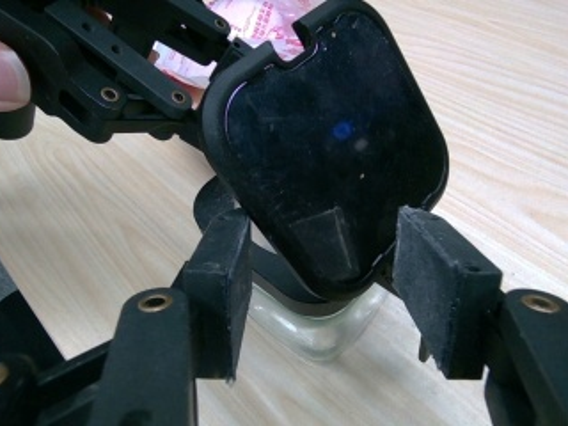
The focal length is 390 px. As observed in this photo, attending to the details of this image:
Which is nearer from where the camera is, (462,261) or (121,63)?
(462,261)

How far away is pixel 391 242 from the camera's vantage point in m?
0.13

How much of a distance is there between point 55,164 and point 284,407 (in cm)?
24.2

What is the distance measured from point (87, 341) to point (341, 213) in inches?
6.49

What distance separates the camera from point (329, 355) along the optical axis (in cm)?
19.4

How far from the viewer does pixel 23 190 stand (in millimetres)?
281

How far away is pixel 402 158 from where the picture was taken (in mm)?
126

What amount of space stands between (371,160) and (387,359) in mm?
111

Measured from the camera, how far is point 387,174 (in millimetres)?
134

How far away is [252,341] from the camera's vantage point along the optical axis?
20.2 cm

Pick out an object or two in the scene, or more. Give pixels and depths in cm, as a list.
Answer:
- raised lid (325, 134): 12.6 cm

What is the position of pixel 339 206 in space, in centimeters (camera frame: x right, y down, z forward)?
(1.9, -0.2, 12.9)

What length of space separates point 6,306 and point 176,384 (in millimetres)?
268

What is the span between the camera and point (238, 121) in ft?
0.32

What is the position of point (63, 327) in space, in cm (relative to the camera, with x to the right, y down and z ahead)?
(-12.3, 6.4, 21.7)

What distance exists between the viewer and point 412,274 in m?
0.09

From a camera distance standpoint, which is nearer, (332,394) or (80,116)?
(80,116)
